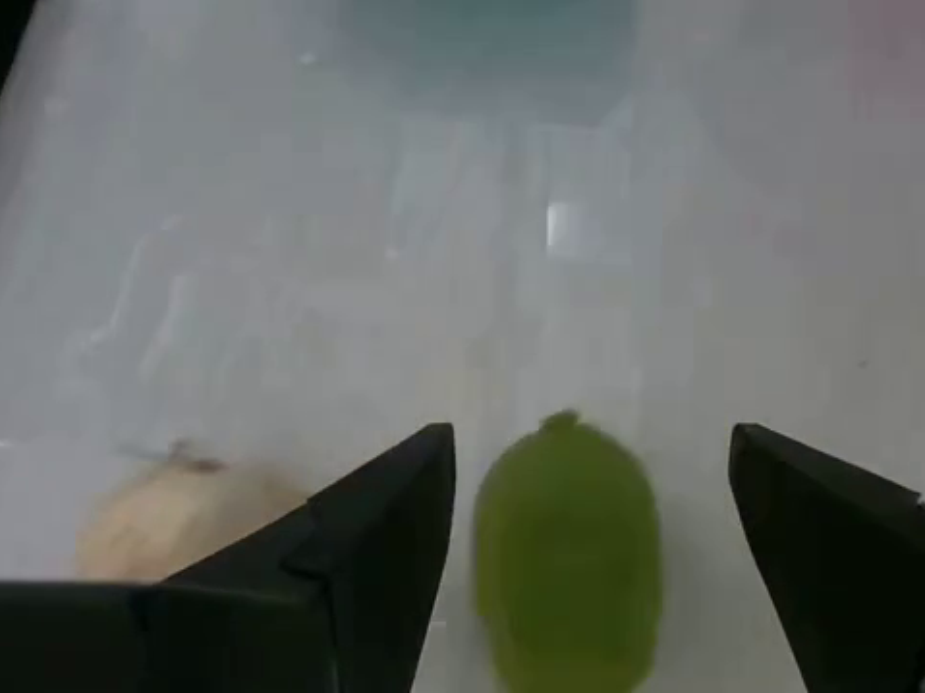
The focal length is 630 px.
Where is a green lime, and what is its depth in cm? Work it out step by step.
Position in the image: (568, 560)
Edges: (476, 552), (661, 552)
Apparent size = 661 - 476 = 185 px
Real size ≈ 4.3 cm
Depth = focal length * real size / apparent size = 630 * 4.3 / 185 = 14.6 cm
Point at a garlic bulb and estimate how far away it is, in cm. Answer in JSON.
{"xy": [149, 533], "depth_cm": 11.6}
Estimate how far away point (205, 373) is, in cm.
16.7
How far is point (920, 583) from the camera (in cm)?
6.4
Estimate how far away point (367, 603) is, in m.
0.068
